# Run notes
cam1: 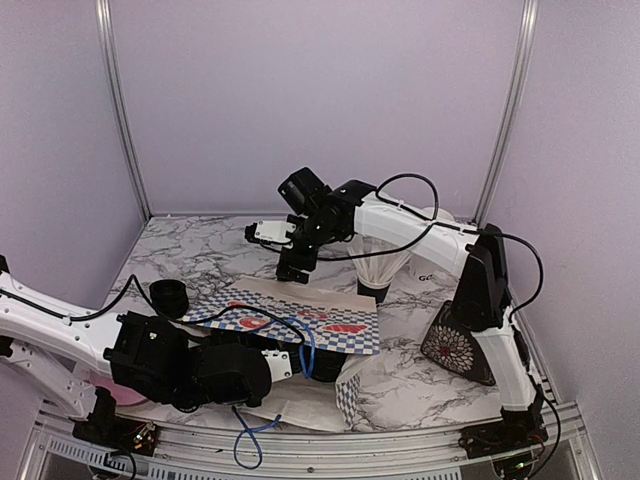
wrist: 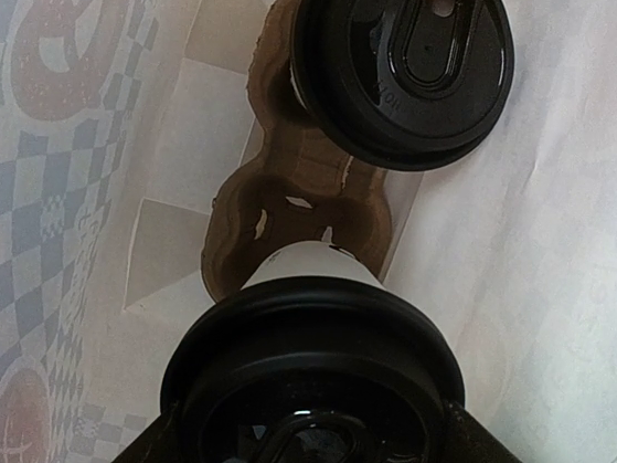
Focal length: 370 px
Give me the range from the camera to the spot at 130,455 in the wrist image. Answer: 0.063 meters
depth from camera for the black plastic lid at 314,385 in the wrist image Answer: 0.075 meters
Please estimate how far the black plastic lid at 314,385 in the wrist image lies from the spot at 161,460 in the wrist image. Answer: 0.040 meters
